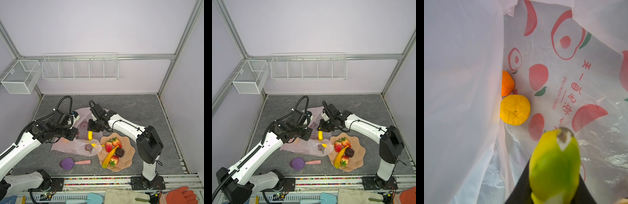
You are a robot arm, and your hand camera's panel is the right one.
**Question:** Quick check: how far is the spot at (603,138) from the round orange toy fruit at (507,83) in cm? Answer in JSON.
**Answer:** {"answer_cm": 22.7}

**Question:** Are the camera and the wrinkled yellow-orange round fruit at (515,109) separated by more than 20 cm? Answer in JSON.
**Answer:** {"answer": true}

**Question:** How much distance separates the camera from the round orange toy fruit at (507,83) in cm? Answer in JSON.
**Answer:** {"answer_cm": 28.5}

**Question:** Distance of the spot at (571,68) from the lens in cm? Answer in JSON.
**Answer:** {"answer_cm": 18.4}

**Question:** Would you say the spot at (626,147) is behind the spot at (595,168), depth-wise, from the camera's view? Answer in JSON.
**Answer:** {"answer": false}

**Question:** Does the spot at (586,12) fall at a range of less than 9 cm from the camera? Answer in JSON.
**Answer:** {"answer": false}

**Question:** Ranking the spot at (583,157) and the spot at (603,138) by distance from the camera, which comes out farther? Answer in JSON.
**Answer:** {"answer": "spot at (583,157)"}

